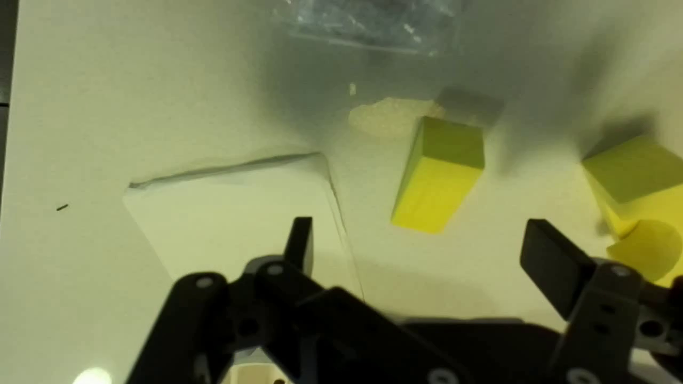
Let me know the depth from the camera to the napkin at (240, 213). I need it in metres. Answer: 0.226
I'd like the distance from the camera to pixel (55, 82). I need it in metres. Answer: 0.193
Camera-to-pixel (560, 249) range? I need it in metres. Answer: 0.133
